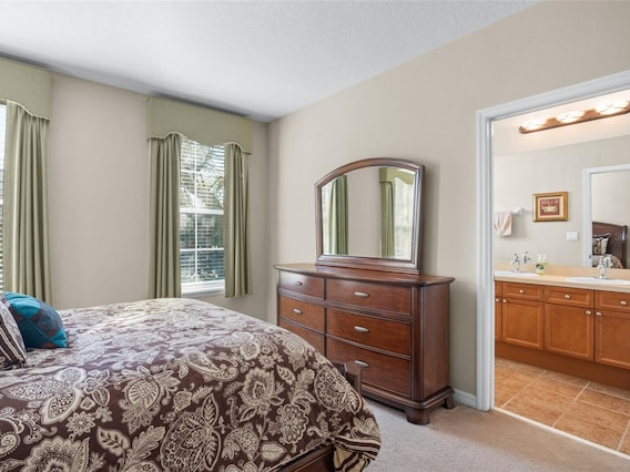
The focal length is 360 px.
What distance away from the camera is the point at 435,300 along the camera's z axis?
2492mm

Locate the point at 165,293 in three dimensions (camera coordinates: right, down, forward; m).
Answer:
(-1.49, 0.57, 3.51)

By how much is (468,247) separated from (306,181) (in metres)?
1.96

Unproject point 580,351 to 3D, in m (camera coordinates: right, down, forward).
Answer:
(2.32, 1.01, 3.24)

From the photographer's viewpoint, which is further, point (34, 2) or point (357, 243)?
point (357, 243)

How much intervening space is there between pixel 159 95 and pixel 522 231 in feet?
14.0

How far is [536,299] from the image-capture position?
3.56 m

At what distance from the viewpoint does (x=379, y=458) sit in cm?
197

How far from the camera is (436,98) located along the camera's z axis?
2.84 m

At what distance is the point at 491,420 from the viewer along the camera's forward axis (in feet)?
7.96

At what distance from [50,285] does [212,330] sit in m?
2.11

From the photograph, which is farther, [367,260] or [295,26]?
[367,260]

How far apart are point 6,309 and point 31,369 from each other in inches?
12.3

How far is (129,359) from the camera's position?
1292 millimetres

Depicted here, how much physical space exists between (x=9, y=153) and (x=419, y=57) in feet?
11.1

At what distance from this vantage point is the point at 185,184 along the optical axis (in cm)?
384

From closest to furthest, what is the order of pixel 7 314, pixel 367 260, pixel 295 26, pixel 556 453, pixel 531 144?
pixel 7 314 → pixel 556 453 → pixel 295 26 → pixel 367 260 → pixel 531 144

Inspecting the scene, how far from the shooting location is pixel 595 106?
3.50 meters

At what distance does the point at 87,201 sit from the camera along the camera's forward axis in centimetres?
319

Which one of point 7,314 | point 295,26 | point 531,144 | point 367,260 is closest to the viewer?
point 7,314

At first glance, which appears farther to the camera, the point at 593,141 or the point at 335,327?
the point at 593,141

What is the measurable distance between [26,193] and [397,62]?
3220mm

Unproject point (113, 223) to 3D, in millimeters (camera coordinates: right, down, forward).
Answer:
(-1920, -122, 3328)
